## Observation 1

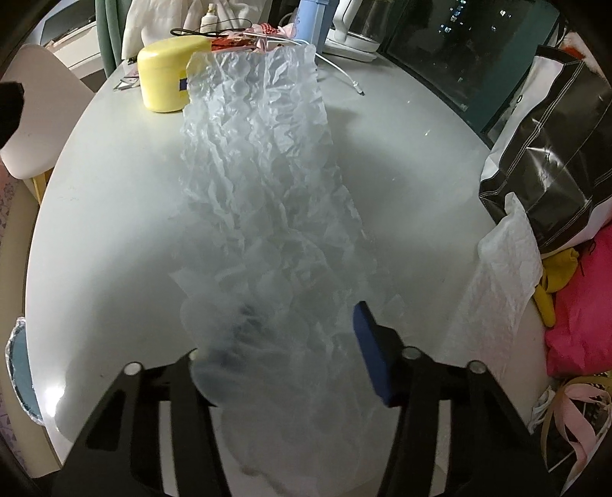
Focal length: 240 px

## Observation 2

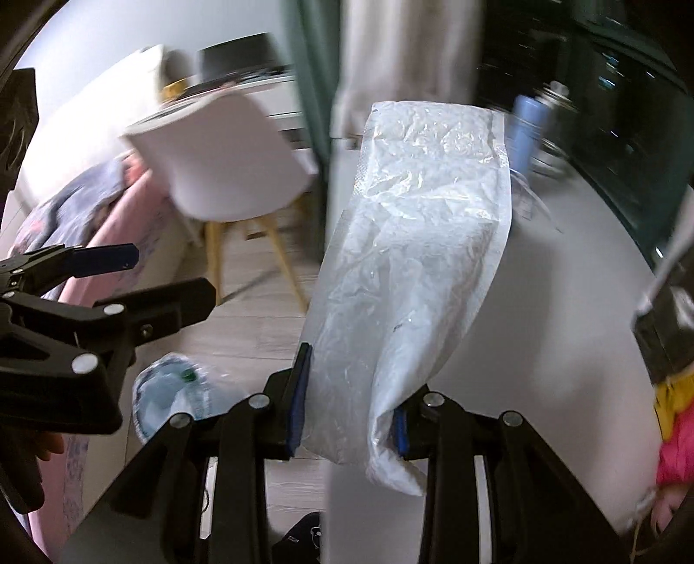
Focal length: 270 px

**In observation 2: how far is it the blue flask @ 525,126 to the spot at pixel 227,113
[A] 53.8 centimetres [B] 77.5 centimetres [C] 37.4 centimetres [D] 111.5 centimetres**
[A] 53.8 centimetres

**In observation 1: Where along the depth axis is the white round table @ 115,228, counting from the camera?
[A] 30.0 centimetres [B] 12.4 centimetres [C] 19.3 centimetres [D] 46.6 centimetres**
[B] 12.4 centimetres

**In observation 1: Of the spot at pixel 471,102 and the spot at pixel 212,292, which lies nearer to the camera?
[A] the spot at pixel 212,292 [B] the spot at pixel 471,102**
[A] the spot at pixel 212,292

